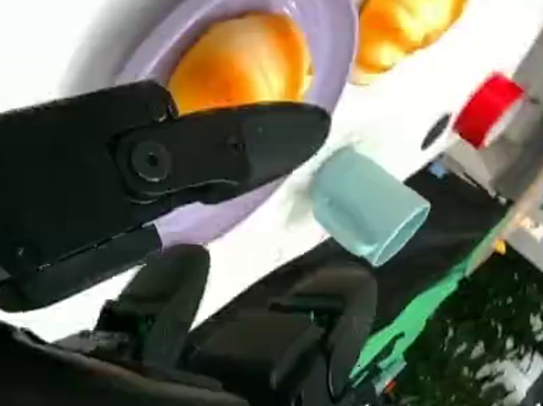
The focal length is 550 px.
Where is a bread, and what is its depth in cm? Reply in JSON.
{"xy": [238, 62], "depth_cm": 26.0}
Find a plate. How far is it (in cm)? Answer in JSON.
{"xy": [331, 17], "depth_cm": 32.0}
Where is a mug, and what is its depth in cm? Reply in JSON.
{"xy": [367, 205], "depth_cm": 49.4}
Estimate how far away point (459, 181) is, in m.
1.129
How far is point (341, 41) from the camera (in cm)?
33.6
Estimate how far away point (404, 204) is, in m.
0.493
